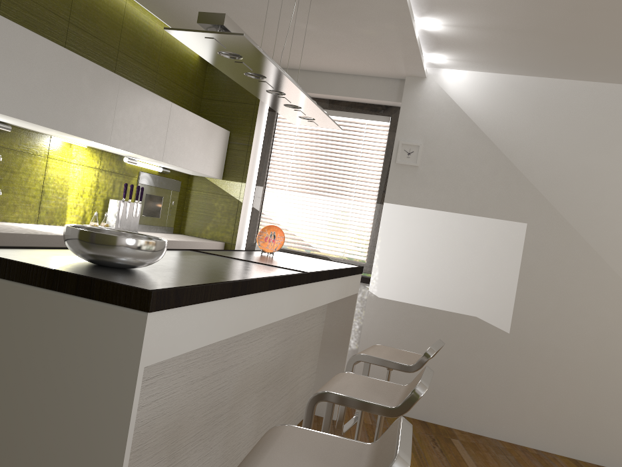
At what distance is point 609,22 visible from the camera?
10.9ft

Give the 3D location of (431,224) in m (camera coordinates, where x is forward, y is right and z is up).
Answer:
(4.66, 0.94, 0.07)

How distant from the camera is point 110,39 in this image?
13.0ft

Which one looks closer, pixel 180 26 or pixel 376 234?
pixel 180 26

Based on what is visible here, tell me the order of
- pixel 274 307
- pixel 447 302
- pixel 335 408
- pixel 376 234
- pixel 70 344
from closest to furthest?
1. pixel 70 344
2. pixel 274 307
3. pixel 335 408
4. pixel 447 302
5. pixel 376 234

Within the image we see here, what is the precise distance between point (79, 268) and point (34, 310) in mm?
169

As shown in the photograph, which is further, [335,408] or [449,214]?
[449,214]

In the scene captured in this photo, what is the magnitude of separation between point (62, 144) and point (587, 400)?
159 inches

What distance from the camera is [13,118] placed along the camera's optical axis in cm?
290

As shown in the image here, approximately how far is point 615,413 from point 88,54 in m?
4.40

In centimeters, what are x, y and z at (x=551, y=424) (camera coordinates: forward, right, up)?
(439, 178, -142)

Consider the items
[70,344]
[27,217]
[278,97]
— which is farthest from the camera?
[27,217]

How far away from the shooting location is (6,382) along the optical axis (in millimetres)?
1538

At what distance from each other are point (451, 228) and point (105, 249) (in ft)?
11.1

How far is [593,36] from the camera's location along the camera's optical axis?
3.56 meters

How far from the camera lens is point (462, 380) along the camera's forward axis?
4563mm

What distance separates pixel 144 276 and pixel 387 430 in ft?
2.78

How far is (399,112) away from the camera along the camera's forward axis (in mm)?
5028

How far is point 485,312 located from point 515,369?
0.47 m

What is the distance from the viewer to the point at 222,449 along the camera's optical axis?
2.69 meters

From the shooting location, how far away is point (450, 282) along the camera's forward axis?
4.61m

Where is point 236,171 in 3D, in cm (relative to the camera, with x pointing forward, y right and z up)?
(523, -66, 55)
